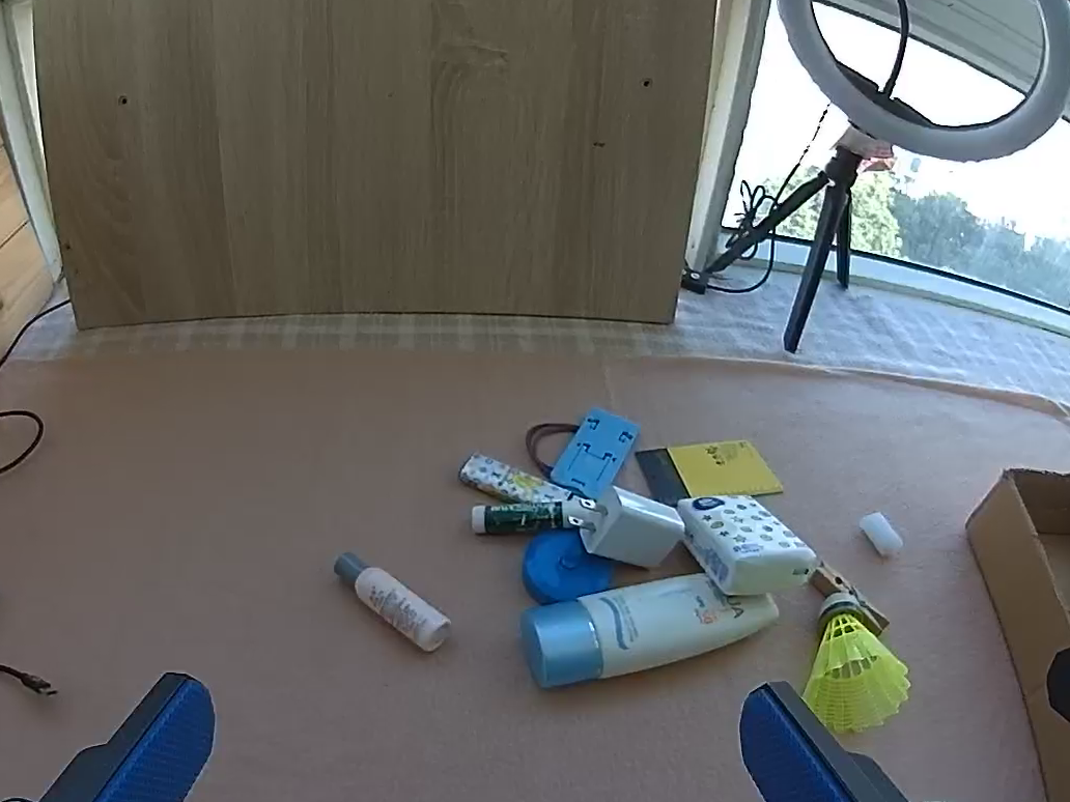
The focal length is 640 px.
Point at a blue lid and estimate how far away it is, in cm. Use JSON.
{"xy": [558, 634], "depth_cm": 32.7}
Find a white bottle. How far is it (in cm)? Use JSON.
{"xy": [644, 625], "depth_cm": 33.3}
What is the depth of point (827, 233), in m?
0.525
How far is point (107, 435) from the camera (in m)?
0.453
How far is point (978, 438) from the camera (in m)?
0.494
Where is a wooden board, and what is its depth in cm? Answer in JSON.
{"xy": [345, 73], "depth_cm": 37.1}
